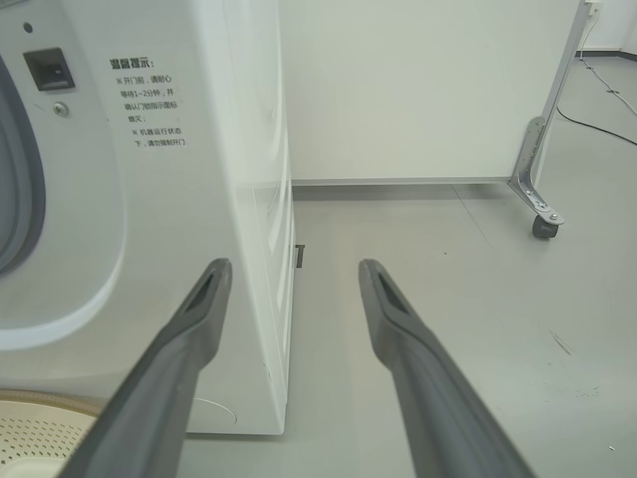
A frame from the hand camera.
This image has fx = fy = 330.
Operator: So how far is the surface at <624, 291> from the surface at <231, 456>? Measure in mm. Answer in JSON.
Robot: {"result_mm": 717}
Operator: Please report the distance between the lens and the grey rubber gasket at <22, 200>. Measure in mm. Answer in JSON.
Robot: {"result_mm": 189}
Operator: Which of the two, the surface at <513, 316> or the big white front-loading washing machine at <176, 200>, is further from the camera? Answer in JSON.
Robot: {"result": "surface at <513, 316>"}
